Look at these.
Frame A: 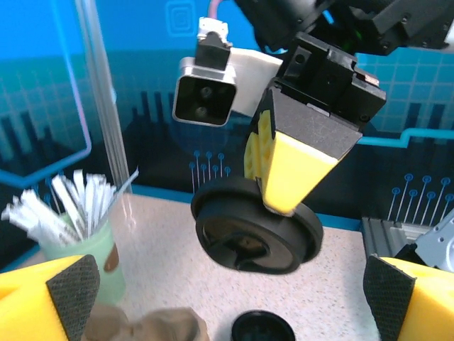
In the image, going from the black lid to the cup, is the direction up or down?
Up.

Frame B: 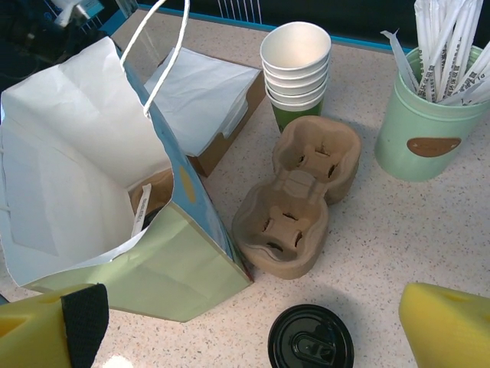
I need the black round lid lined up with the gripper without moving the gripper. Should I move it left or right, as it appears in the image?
Left.

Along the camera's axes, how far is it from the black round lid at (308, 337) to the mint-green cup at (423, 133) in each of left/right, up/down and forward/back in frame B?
14.1 cm right / 23.3 cm up / 2.1 cm forward.

